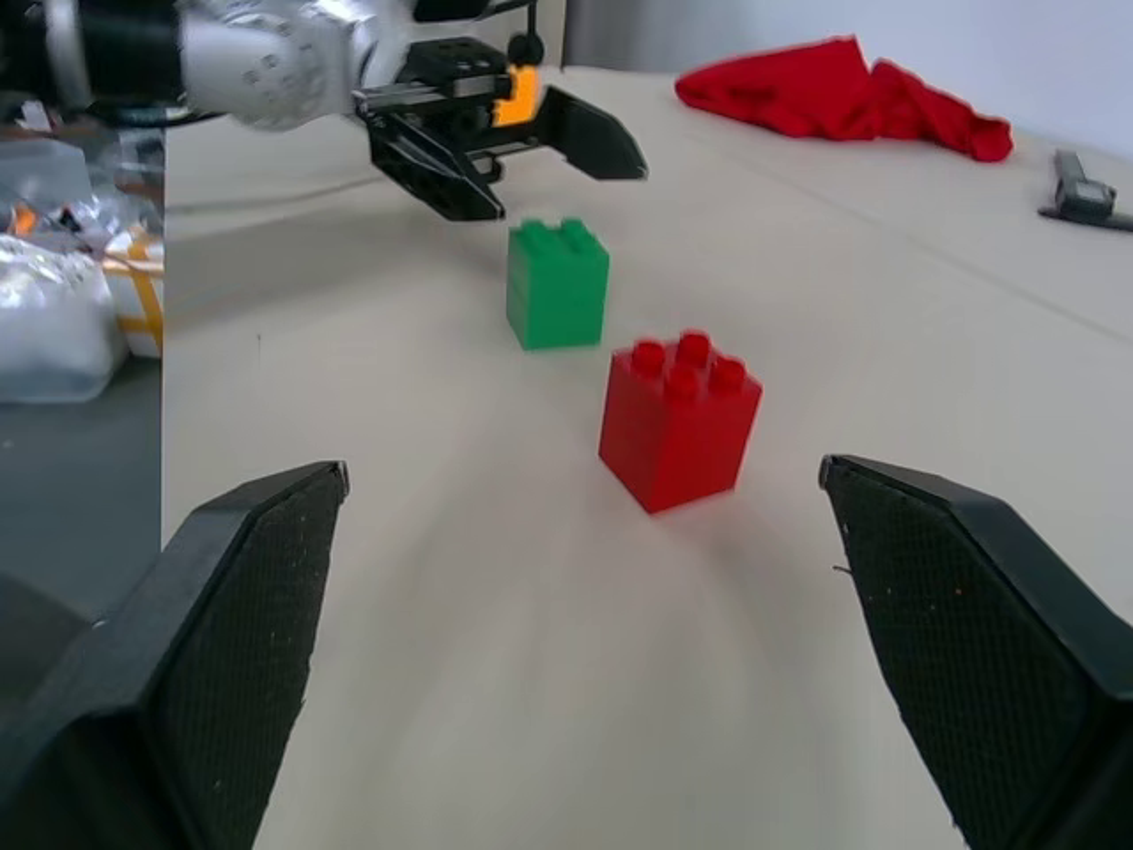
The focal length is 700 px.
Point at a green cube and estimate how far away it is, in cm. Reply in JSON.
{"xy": [556, 264], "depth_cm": 25.7}
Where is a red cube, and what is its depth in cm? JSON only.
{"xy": [682, 399], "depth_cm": 18.6}
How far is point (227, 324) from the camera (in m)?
0.279
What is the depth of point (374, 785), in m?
0.134
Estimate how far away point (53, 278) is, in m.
1.344
